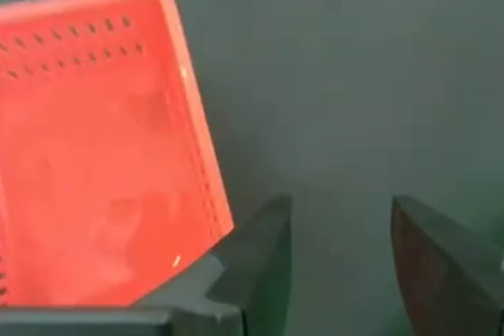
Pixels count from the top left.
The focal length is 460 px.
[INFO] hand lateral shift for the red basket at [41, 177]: 13.7 cm left
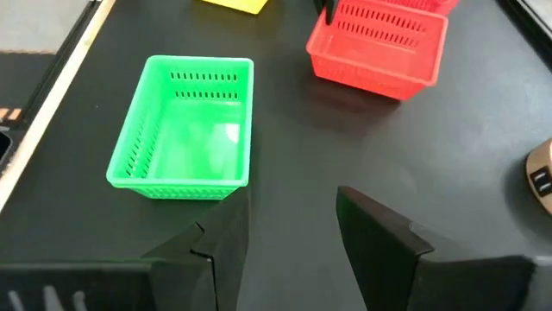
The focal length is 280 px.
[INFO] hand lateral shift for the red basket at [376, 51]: 13.6 cm right
